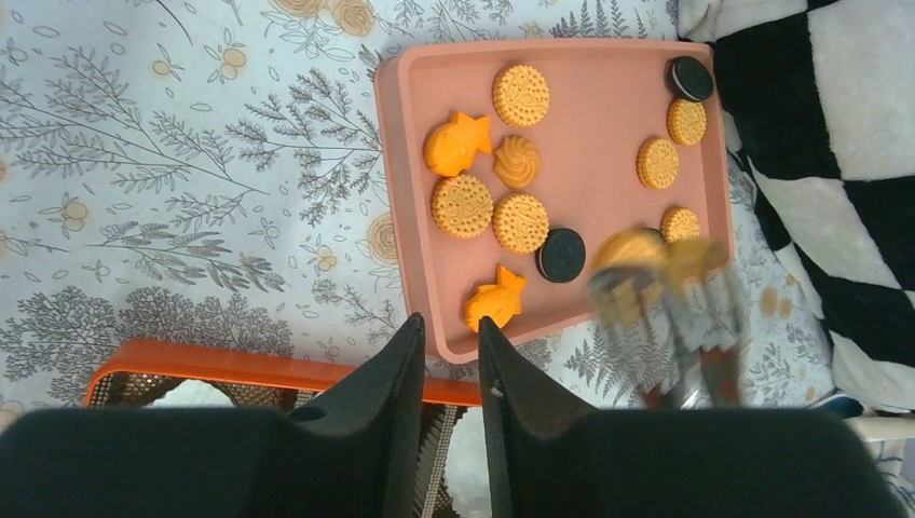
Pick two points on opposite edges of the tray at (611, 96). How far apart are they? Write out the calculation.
Physical size ≈ 22.6 cm
Opposite edges: (539, 40), (578, 322)
Size in the image = √((578 − 539)² + (322 − 40)²) = 285 px
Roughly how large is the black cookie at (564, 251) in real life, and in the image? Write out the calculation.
Physical size ≈ 4.7 cm
Opposite edges: (548, 279), (576, 233)
Size in the image = √((576 − 548)² + (279 − 233)²) = 54 px
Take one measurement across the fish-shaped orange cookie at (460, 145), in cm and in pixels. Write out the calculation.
Physical size ≈ 3.3 cm
Opposite edges: (445, 124), (472, 162)
Size in the image = √((472 − 445)² + (162 − 124)²) = 47 px
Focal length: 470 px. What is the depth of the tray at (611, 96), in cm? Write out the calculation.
Depth = focal length × physical size / size in the image = 470 × 22.6 / 285 = 37.3 cm
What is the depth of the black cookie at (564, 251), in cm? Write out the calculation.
Depth = focal length × physical size / size in the image = 470 × 4.7 / 54 = 40.9 cm
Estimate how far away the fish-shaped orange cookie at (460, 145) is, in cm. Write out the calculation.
Depth = focal length × physical size / size in the image = 470 × 3.3 / 47 = 33.0 cm
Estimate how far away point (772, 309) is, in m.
0.580
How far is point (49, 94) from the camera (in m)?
0.255
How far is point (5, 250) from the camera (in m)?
0.251
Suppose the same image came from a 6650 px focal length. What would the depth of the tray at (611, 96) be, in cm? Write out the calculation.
Depth = focal length × physical size / size in the image = 6650 × 22.6 / 285 = 527.3 cm
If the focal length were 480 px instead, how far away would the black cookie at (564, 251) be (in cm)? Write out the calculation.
Depth = focal length × physical size / size in the image = 480 × 4.7 / 54 = 41.8 cm
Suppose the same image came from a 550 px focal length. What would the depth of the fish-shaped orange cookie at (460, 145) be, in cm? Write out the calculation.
Depth = focal length × physical size / size in the image = 550 × 3.3 / 47 = 38.6 cm
